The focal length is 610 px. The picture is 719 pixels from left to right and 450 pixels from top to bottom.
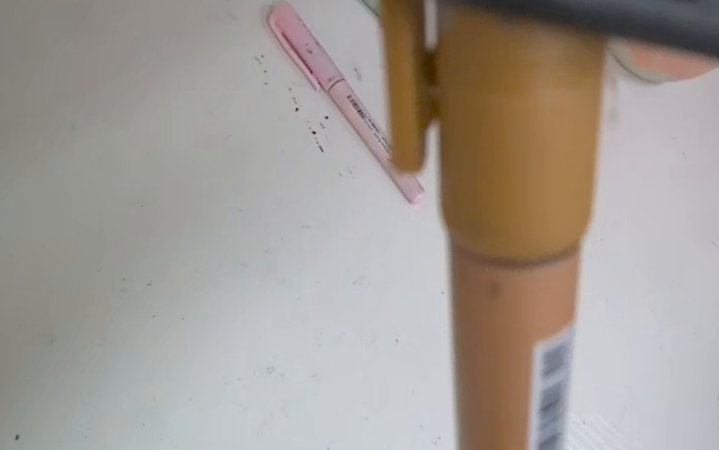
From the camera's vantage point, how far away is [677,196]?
0.406 m

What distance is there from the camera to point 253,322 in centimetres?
30.7

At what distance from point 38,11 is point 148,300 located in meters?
0.152

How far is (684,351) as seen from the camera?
35.7cm

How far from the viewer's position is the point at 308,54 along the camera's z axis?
368 mm

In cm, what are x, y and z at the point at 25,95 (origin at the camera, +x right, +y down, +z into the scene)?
(-14.8, -5.9, 32.5)

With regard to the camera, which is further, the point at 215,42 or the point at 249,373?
the point at 215,42

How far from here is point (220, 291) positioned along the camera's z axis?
0.310m

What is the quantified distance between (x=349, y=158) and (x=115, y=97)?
11.7 centimetres

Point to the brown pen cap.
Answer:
(520, 137)

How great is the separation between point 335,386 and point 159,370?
0.074 metres

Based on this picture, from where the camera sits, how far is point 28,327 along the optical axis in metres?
0.288

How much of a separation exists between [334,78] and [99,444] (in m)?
0.202

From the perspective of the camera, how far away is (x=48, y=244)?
30.2 centimetres

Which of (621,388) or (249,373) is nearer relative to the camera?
(249,373)

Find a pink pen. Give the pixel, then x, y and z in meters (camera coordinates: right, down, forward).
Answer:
[338,91], at (-0.009, -0.074, 0.365)

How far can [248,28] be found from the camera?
0.370m

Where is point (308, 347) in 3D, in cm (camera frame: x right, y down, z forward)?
(-2.0, 5.3, 30.8)
